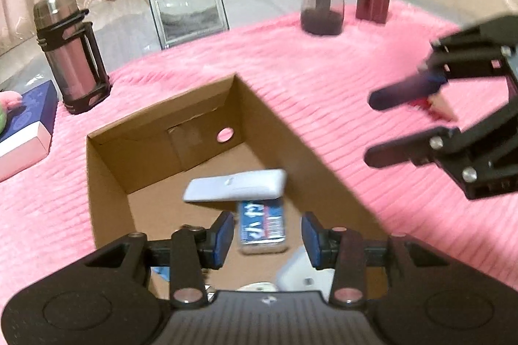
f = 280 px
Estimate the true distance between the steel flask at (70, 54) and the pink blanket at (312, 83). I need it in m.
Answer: Roughly 0.521m.
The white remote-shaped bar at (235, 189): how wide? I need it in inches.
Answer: Best guess: 1.4in.
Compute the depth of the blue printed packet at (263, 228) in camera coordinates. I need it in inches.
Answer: Maybe 11.9in.
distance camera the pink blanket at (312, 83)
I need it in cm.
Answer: Maybe 53.2cm.
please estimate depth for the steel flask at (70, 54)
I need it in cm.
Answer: Depth: 44.3cm.
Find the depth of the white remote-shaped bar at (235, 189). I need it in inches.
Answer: About 12.7in.
